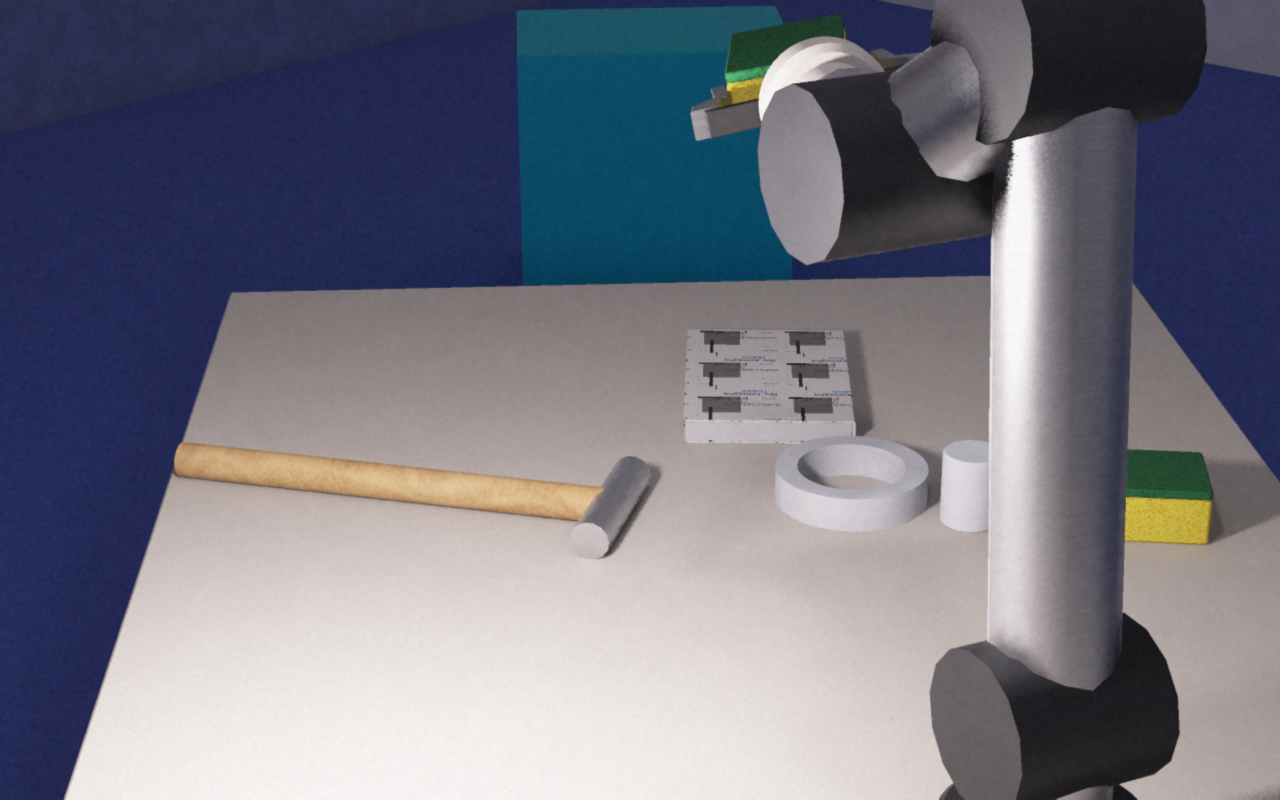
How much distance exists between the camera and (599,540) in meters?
1.50

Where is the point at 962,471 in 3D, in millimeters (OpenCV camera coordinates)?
(216, 48, 1524)

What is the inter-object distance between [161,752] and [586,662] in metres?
0.26

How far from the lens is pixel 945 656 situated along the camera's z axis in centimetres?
113.6

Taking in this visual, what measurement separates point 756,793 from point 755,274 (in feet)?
7.97

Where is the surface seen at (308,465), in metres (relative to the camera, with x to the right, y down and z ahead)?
(-0.232, 0.046, 1.591)

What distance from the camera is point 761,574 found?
1.49 meters

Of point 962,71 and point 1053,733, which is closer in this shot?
point 962,71

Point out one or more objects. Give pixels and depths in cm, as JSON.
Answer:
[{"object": "cylinder", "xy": [965, 486], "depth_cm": 152.7}, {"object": "hammer", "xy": [435, 487], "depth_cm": 156.8}]

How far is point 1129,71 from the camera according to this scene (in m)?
1.00

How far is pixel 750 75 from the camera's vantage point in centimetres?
125.2

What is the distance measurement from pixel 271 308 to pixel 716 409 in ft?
1.50

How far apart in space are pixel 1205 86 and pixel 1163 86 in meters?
4.01

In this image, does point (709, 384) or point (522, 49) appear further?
point (522, 49)

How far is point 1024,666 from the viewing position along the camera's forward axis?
1102mm

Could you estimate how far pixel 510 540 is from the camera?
1.53 m

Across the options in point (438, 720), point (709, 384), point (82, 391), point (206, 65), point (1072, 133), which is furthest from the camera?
point (206, 65)

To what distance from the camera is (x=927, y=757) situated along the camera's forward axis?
1.28 meters
